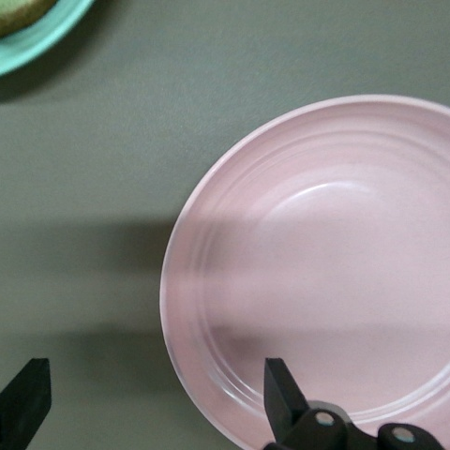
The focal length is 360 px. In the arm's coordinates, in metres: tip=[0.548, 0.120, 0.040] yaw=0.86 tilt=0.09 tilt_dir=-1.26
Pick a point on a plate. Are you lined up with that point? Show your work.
Plate: at (322, 252)
Going straight down, the gripper lands at: (163, 341)
Error right in the image ≈ 0.086 m
Error up in the image ≈ 0.041 m
Image right, in the arm's axes = (cos(yaw), sin(yaw)) = (cos(0.86), sin(0.86)) = (0.652, 0.758)
Image up, in the arm's axes = (-sin(yaw), cos(yaw)) = (-0.758, 0.652)
Move = error right · image right + error up · image up = 0.086 · (0.652, 0.758) + 0.041 · (-0.758, 0.652) = (0.025, 0.092) m
New position = tip + move = (0.548, 0.120) + (0.025, 0.092) = (0.573, 0.212) m
Distance to move = √(0.025² + 0.092²) = 0.095 m
Lined up (within 0.02 m)? 0.095 ≥ 0.02, so no
